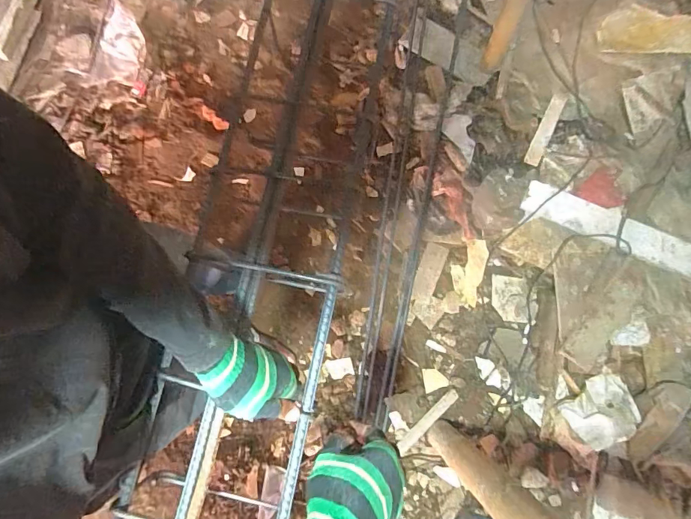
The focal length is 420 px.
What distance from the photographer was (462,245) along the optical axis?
1.36 metres

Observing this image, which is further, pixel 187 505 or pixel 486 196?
pixel 486 196

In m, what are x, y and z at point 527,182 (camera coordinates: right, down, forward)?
(0.576, -0.242, 1.330)

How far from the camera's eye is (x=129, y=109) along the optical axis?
1446 mm

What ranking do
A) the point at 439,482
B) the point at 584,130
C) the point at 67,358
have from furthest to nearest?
the point at 584,130
the point at 439,482
the point at 67,358

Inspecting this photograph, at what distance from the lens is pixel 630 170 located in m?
1.31

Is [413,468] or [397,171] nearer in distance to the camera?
[413,468]

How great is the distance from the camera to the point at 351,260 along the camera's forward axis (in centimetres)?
136.5

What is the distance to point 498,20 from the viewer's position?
4.885 feet

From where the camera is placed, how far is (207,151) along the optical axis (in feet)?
4.65

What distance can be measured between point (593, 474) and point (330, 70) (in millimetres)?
1552

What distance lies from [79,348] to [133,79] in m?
1.44

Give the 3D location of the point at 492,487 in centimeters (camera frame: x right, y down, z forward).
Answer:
(26.3, 40.8, 75.7)

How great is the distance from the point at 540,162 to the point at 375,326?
739mm

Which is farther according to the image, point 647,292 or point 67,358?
point 647,292

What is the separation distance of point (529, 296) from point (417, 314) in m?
0.37

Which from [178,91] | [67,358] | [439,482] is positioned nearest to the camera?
[67,358]

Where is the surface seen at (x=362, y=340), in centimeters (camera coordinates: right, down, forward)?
(5.2, 24.7, 129.1)

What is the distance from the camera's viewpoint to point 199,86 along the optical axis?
1489mm

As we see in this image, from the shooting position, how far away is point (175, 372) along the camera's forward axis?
51.6 centimetres

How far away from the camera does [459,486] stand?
1.21 metres

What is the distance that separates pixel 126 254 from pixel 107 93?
1373 mm

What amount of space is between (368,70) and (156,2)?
31.91 inches
